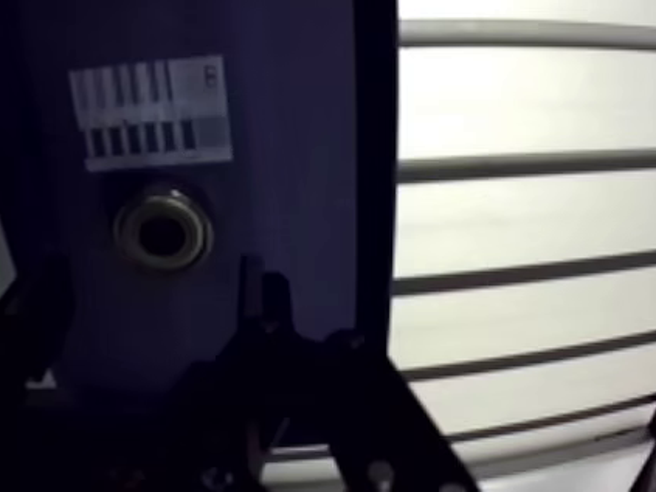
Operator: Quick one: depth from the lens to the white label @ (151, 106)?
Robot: I'd estimate 187mm.
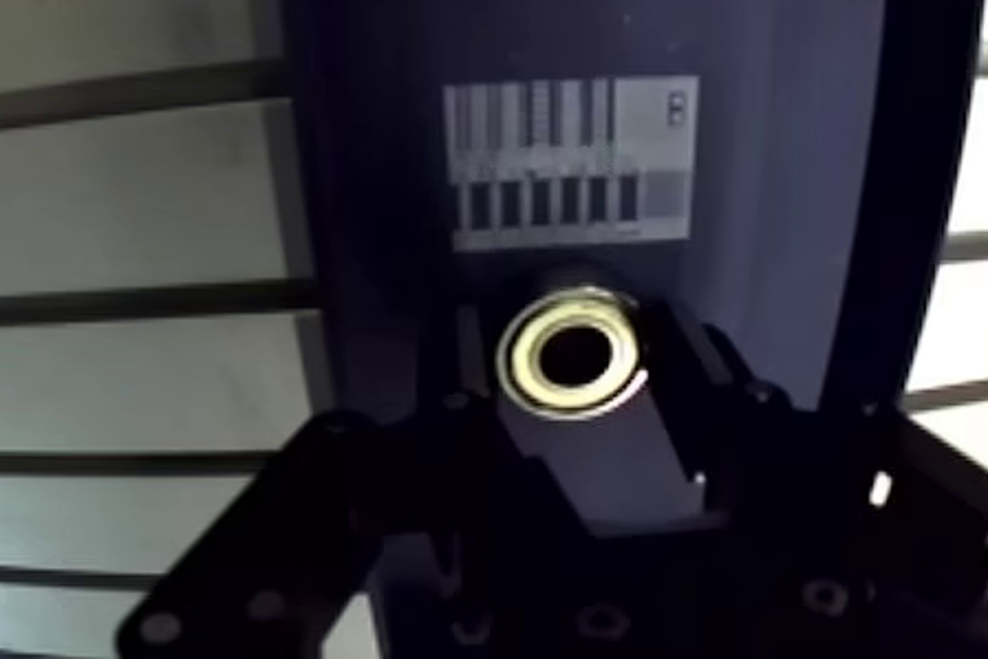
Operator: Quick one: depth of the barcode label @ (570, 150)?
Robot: I'd estimate 164mm.
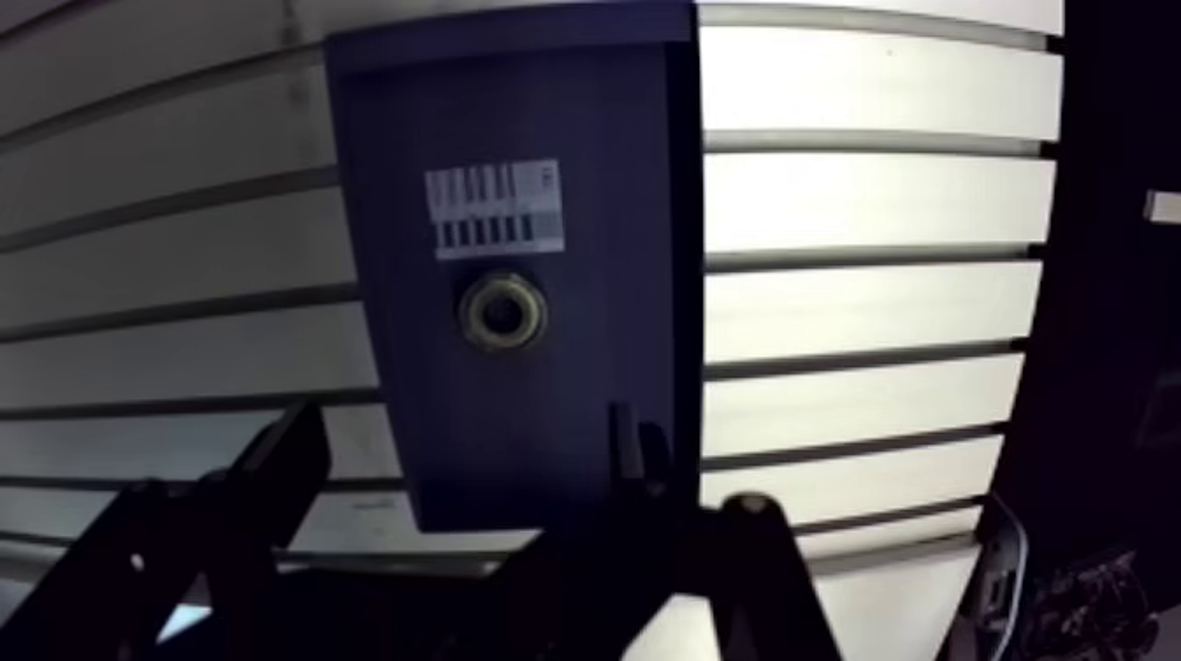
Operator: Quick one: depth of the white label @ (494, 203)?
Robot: I'd estimate 249mm.
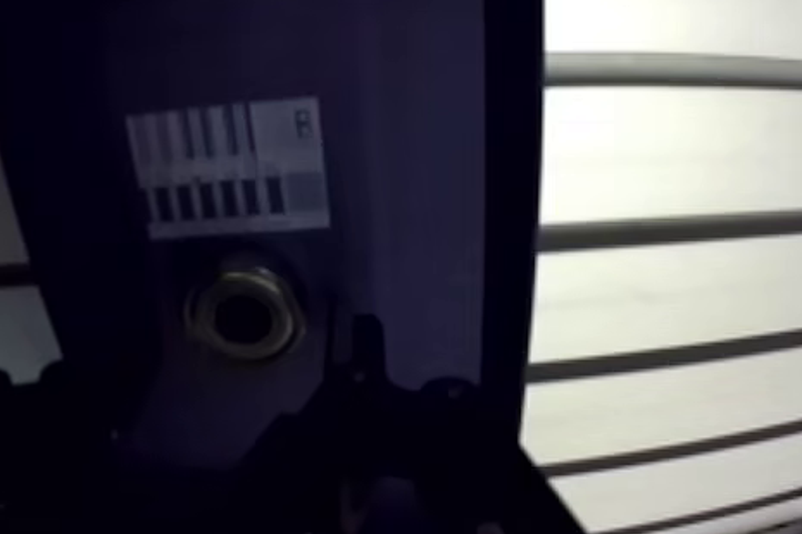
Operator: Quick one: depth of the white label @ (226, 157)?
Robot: I'd estimate 166mm.
